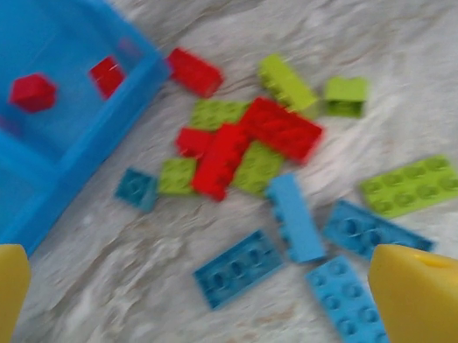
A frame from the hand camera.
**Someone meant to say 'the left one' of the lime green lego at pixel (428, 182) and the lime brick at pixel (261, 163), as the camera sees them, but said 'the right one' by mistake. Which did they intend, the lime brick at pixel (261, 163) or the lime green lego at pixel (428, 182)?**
the lime brick

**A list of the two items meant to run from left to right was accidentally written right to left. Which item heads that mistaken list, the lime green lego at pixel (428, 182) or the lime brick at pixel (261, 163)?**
the lime green lego

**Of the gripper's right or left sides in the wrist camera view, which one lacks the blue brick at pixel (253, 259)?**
left

